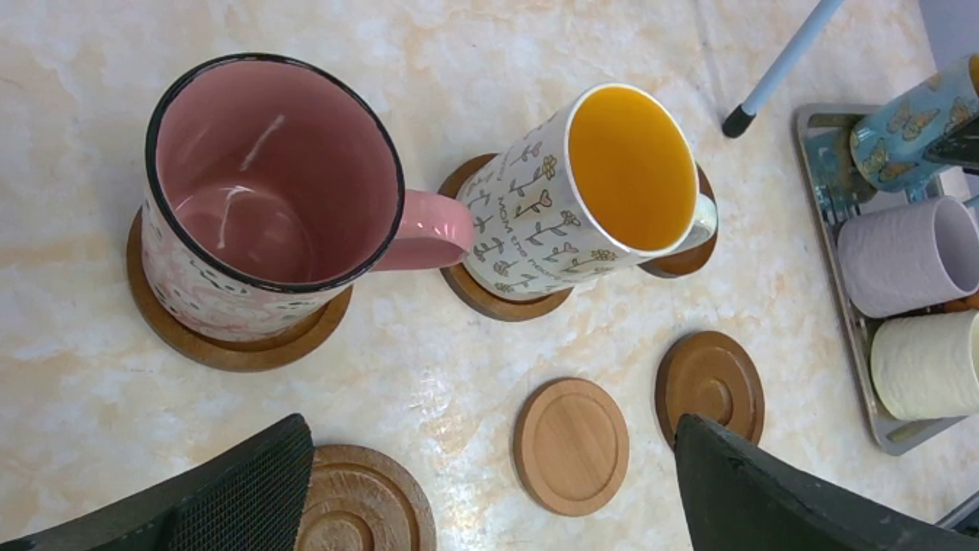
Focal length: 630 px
the pink mug at [283, 210] distance from viewpoint (m) = 0.32
estimated depth of the white flower-patterned mug at [596, 168] (m) = 0.35
the white flower-patterned mug at [596, 168] lateral offset (m; positive means right) = 0.06
end effector lateral offset to the pink mug at [283, 210] (m; count right as positive) = -0.11
